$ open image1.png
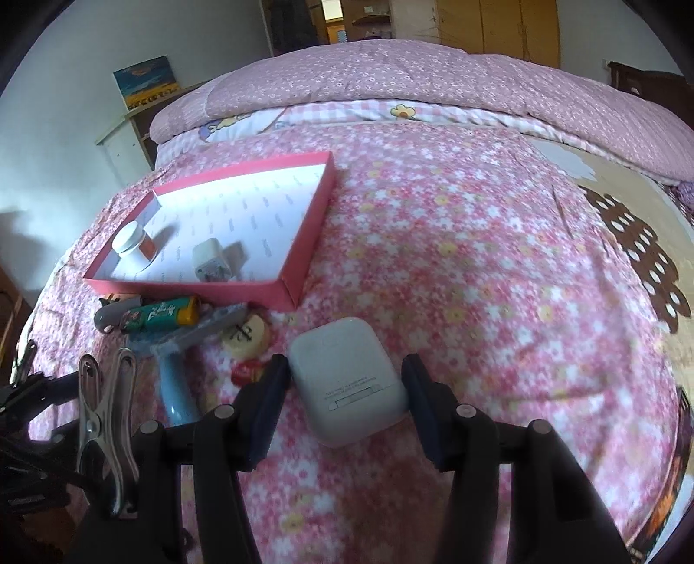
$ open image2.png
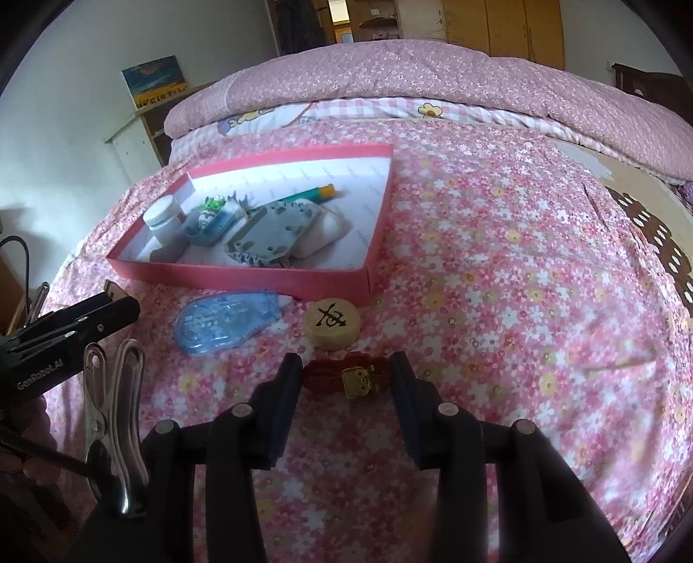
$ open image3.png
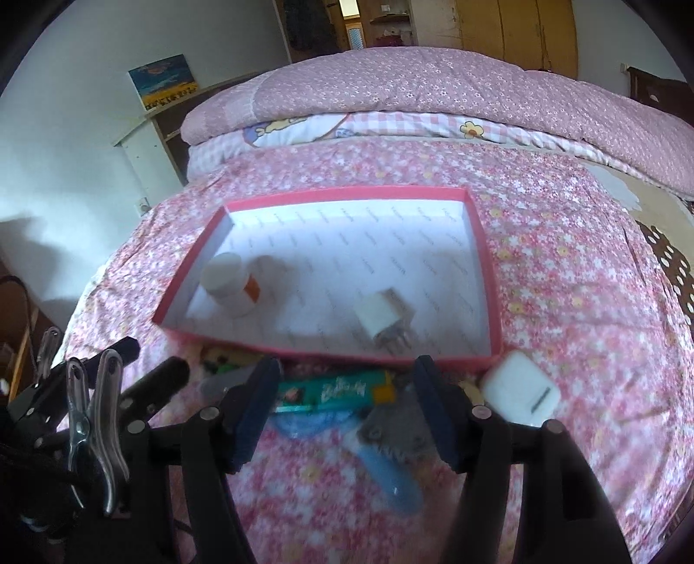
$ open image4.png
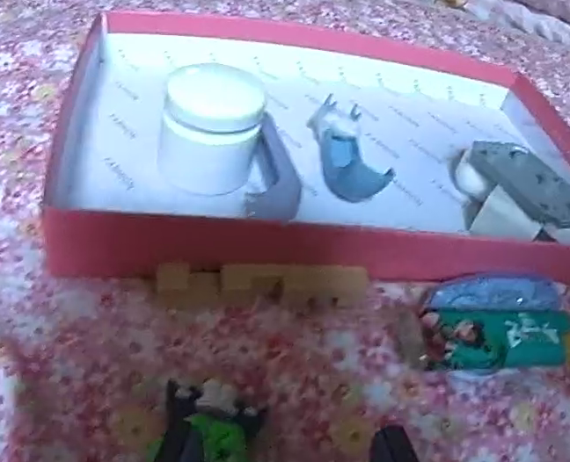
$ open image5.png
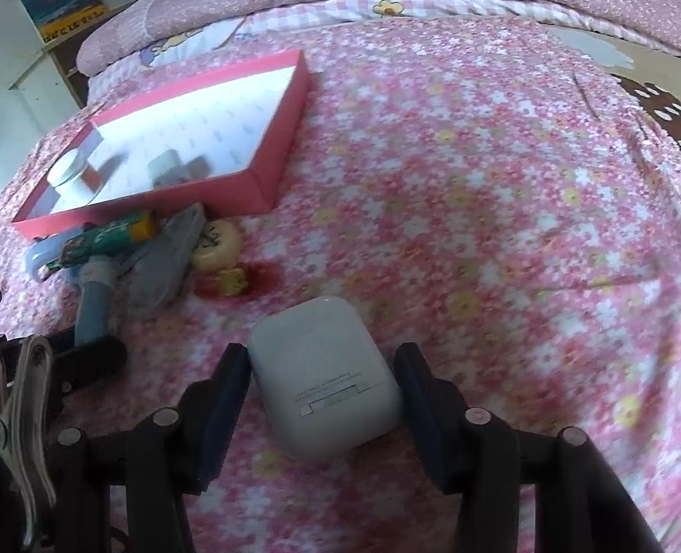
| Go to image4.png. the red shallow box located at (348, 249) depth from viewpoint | 19.1 cm. |
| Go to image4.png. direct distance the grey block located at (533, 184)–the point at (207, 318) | 16.3 cm. |
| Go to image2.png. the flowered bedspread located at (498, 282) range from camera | 15.2 cm. |
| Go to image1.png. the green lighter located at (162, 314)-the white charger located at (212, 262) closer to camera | The green lighter. |
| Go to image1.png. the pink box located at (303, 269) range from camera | 18.2 cm. |
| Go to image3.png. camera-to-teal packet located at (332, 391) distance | 14.7 cm. |
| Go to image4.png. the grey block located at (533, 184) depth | 23.6 cm. |
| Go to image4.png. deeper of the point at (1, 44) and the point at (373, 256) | The point at (1, 44). |
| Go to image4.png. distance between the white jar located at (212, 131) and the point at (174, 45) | 12.4 cm. |
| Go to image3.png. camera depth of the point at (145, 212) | 116.6 cm. |
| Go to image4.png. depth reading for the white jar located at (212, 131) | 20.3 cm. |
